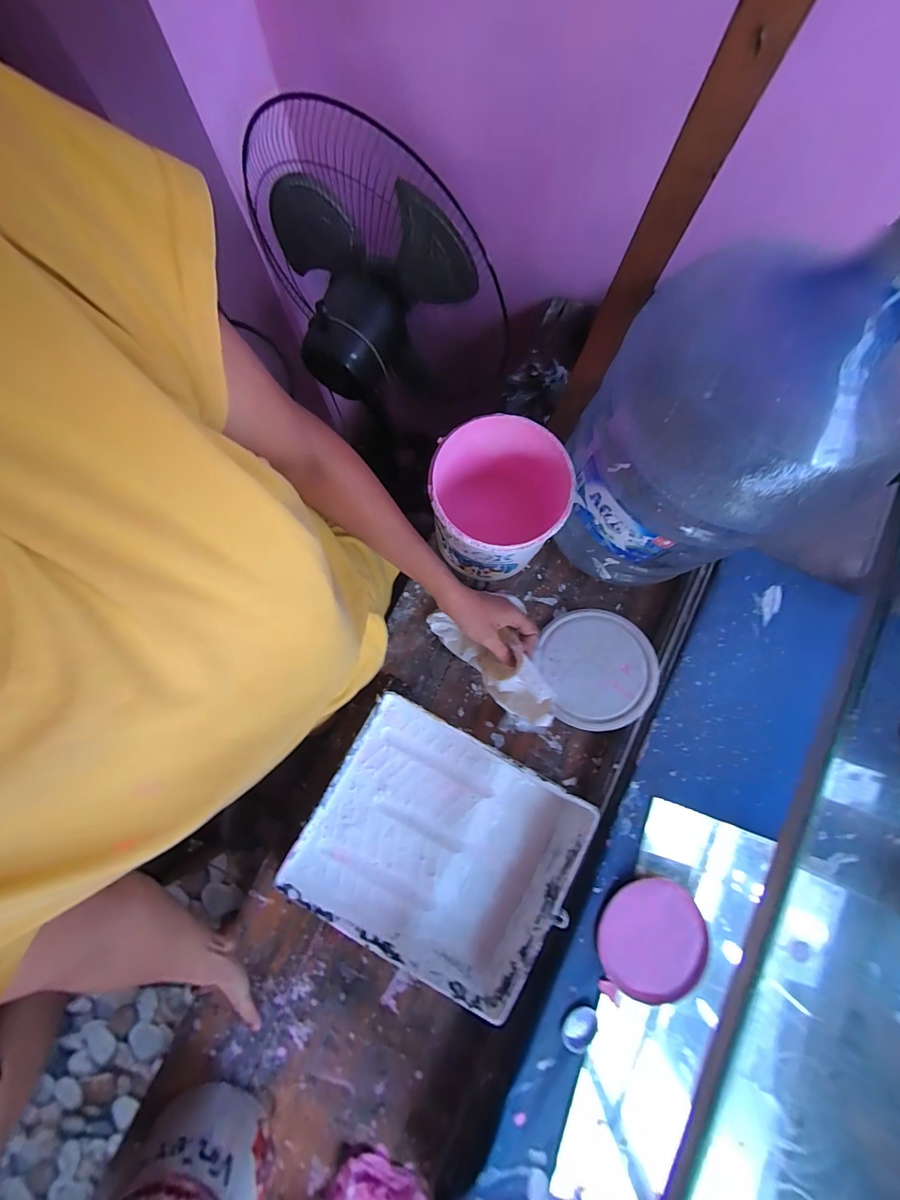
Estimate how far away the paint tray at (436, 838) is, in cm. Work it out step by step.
Edge pixels: (328, 785), (563, 925)
Physical size ≈ 38.4 cm
Apparent size = √((563 - 328)² + (925 - 785)²) = 274 px
Focal length ≈ 410 px
Distance from the camera = focal length · physical size / apparent size = 410 · 38.4 / 274 = 57.5 cm
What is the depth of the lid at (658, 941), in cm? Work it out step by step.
Edge pixels: (652, 877), (652, 1005)
Physical size ≈ 16.9 cm
Apparent size = 1005 - 877 = 128 px
Distance from the camera = focal length · physical size / apparent size = 410 · 16.9 / 128 = 54.1 cm
